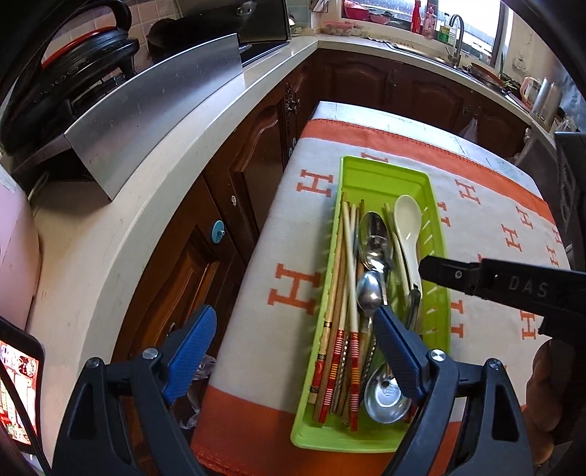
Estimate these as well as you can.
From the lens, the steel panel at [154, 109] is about 180 mm away.
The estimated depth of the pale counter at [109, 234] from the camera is 147 mm.
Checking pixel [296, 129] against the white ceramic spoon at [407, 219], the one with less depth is the white ceramic spoon at [407, 219].
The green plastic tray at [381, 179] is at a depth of 267 mm.
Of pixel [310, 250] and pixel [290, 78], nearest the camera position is pixel [310, 250].
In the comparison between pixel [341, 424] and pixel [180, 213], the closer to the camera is pixel [341, 424].
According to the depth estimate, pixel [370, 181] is 272 mm from the camera.
